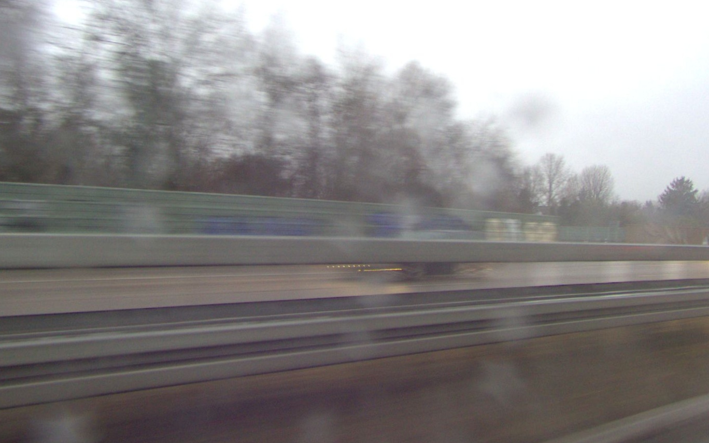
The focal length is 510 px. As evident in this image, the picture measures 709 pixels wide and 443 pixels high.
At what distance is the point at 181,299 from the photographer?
333cm

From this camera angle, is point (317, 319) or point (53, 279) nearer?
point (53, 279)

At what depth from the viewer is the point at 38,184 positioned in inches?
621

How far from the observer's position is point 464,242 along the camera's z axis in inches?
175

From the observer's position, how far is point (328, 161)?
917 inches

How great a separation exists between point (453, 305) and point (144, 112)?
19161mm

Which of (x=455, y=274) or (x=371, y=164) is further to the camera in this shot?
(x=371, y=164)

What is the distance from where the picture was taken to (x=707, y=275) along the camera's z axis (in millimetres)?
8658

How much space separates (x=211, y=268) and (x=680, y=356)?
18.4ft

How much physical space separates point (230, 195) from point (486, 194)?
65.6ft

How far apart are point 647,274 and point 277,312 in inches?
196

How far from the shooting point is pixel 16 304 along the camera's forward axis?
265cm

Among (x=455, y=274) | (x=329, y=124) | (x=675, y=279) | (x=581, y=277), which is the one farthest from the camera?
(x=329, y=124)

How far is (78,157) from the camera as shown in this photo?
79.8ft

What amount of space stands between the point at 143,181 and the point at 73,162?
5.99 meters

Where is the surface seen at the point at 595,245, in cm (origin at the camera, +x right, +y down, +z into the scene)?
(255, 25, 566)

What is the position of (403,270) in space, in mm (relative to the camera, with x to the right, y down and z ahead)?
(391, 382, 4175)

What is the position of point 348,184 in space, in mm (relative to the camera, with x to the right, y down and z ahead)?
(-337, -1724, 24503)

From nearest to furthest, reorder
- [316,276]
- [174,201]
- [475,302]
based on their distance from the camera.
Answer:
[316,276] < [475,302] < [174,201]

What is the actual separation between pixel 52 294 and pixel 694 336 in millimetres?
7753

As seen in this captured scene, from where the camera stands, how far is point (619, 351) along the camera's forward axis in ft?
20.7

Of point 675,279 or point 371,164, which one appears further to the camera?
point 371,164

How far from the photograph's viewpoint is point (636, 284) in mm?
6615
